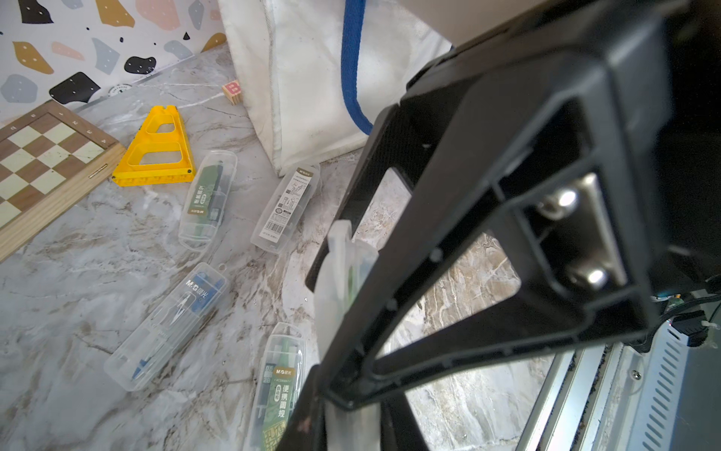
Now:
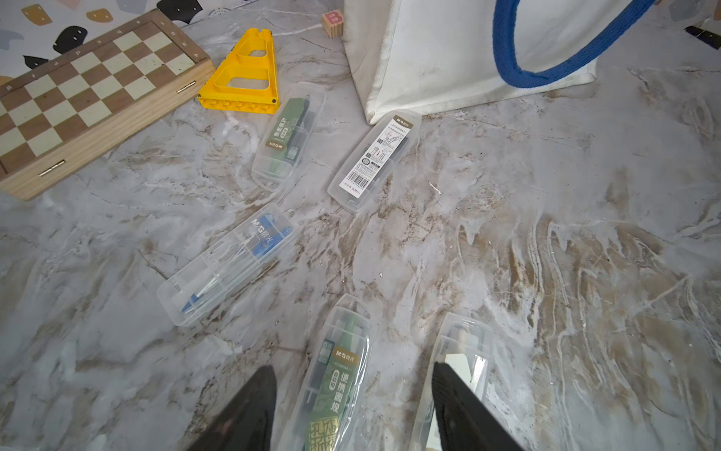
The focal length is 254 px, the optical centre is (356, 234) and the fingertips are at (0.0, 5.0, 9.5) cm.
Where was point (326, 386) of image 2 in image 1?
[272, 400]
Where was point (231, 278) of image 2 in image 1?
[175, 336]
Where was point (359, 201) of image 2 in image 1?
[278, 245]
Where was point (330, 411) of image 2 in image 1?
[278, 418]
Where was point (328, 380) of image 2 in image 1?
[272, 394]
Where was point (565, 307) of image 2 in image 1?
[441, 289]
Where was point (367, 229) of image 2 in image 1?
[289, 265]
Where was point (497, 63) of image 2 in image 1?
[356, 123]
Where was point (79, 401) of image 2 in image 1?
out of view
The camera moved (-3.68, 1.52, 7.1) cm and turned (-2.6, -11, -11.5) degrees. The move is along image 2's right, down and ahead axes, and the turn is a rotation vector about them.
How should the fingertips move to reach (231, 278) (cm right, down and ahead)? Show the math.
Same point in image 1: (175, 336)
Lens distortion: small
Without the rotation = (175, 336) rotated by (2.6, 11, 11.5) degrees = (229, 284)
Shift in y = 284 − 278 = 6 px, too small to triangulate
Depth ≈ 22.4 cm
Right of the camera ≈ -11.0 cm
Down from the camera ≈ 3.6 cm
Offset = (right, down, depth) − fingertips = (-11.0, 3.6, 22.4) − (0.0, 5.0, 9.5) = (-11.0, -1.4, 12.9) cm
Between the fingers? no
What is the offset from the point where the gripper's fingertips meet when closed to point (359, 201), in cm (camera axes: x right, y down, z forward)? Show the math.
Same point in image 1: (278, 245)
Lens distortion: small
Without the rotation = (278, 245) rotated by (2.6, 11, 11.5) degrees = (329, 223)
Shift in x = 329 − 359 = -30 px
Pixels from centre = 329 − 356 = -27 px
Depth = (focal length × move right − pixels from centre × move ahead) / shift = (254 × (-3.68) − (-27) × 7.1) / (-30) = (-934.72 − (-191.7)) / (-30) = -743.02 / (-30) = 24.8 cm
Right of the camera ≈ 0.4 cm
Down from the camera ≈ -3.0 cm
Offset = (right, down, depth) − fingertips = (0.4, -3.0, 24.8) − (0.0, 5.0, 9.5) = (0.4, -8.0, 15.3) cm
Between the fingers? no
